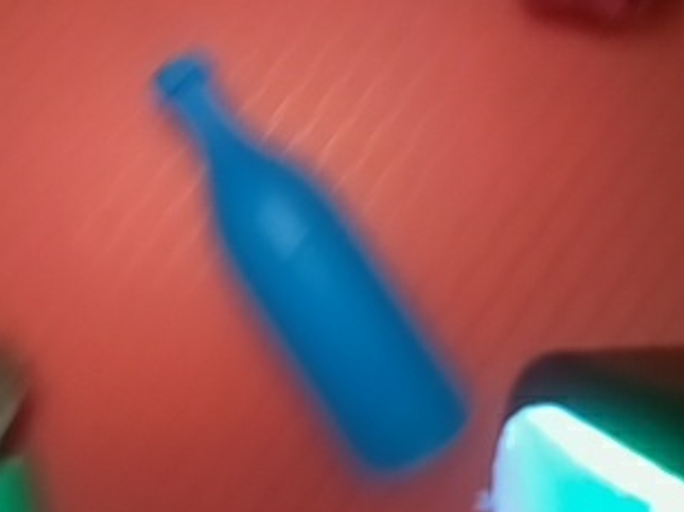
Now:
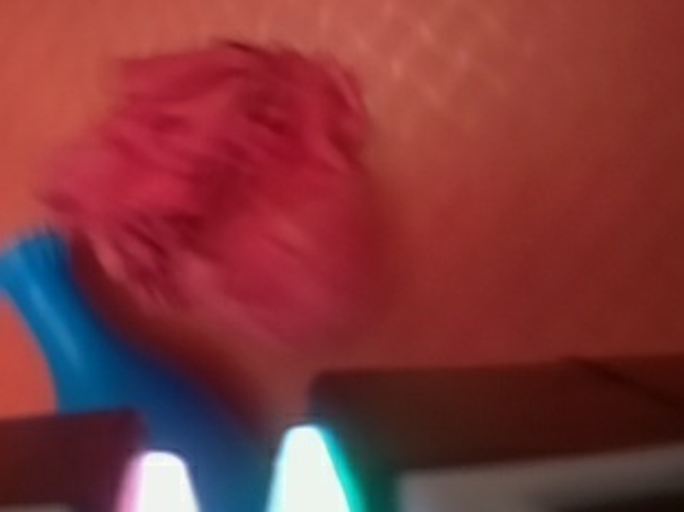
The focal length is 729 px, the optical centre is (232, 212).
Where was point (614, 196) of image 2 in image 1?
[578, 41]
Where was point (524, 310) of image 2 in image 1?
[526, 122]
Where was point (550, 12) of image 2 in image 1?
out of view
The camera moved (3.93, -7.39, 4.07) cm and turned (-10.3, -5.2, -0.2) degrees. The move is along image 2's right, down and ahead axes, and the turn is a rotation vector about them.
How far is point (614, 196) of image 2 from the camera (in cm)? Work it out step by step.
Match in image 1: (578, 41)
Lens distortion: too large to triangulate
Depth ~ 12.6 cm
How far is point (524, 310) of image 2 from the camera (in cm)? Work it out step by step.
Match in image 1: (526, 122)
Lens distortion: small
With the camera's turn undone = (526, 122) rotated by (10.3, 5.2, 0.2) degrees = (621, -22)
Shift in y = -22 - 310 = -332 px
Pixels from centre = -22 - 212 = -234 px
Depth = (focal length * move down - pixels from centre * move ahead) / shift = (729 * (-7.39) - (-234) * 4.07) / (-332) = (-5387.31 - (-952.38)) / (-332) = -4434.93 / (-332) = 13.4 cm
